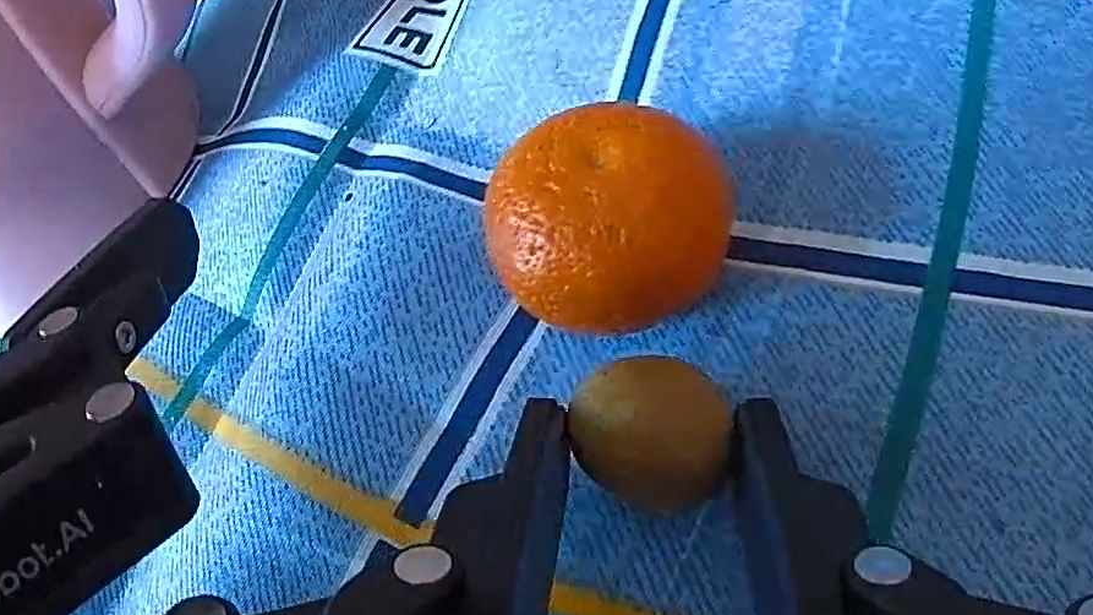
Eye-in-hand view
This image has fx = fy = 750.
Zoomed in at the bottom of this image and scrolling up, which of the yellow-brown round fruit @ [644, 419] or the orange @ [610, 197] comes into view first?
the yellow-brown round fruit
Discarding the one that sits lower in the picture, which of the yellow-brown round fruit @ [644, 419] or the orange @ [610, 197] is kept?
the orange
